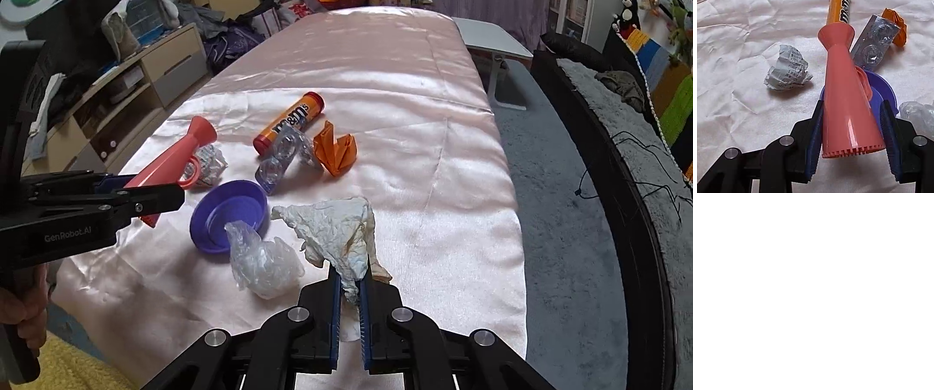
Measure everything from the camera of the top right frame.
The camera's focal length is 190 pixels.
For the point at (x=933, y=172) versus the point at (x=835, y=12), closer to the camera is the point at (x=933, y=172).
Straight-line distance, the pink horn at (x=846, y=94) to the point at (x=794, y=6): 21.1 cm.
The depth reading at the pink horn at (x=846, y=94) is 10.7 cm.
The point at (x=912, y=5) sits 25.0 cm from the camera.
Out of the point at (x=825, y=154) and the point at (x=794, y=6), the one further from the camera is the point at (x=794, y=6).
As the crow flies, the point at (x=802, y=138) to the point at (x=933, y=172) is 5.9 cm.
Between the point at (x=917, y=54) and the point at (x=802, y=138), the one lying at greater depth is the point at (x=917, y=54).
